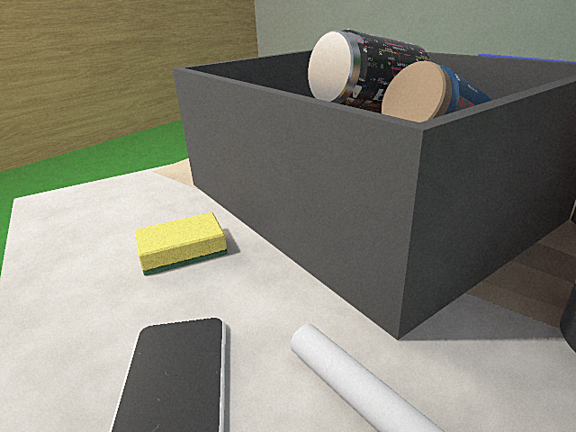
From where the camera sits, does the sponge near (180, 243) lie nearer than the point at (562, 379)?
no
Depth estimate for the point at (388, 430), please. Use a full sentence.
The point at (388, 430) lies at roughly 8.9 in from the camera.
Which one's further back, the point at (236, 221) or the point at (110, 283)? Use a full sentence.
Of the pair the point at (236, 221) and the point at (110, 283), the one farther out is the point at (236, 221).
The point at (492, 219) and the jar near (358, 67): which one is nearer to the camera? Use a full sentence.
Of the point at (492, 219) and the jar near (358, 67), the shallower in depth is the point at (492, 219).
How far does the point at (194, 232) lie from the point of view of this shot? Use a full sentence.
From the viewpoint of this photo, the point at (194, 232) is 16.4 in away.
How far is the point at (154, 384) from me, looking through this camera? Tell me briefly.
The point at (154, 384) is at a depth of 10.7 in.
